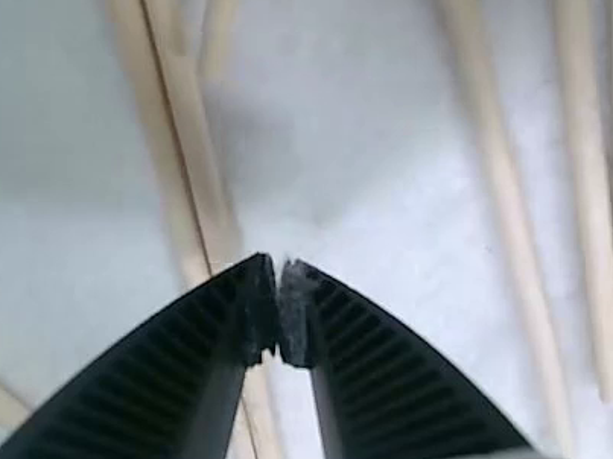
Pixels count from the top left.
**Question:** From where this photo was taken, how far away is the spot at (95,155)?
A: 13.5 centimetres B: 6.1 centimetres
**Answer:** A

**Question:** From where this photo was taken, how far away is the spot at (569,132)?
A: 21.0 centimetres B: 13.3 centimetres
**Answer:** B

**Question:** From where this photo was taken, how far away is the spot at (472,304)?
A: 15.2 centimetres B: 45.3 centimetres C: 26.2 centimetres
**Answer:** A

